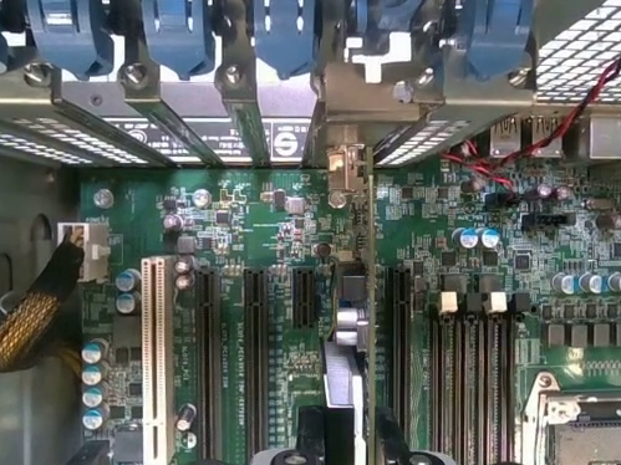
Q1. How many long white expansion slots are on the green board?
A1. There is one long white expansion slot.

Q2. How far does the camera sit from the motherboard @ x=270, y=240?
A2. about 21.3 cm

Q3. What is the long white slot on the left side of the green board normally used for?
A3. Plugging in an expansion card

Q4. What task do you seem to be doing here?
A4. I seem to be inserting or removing an expansion card in an open computer.

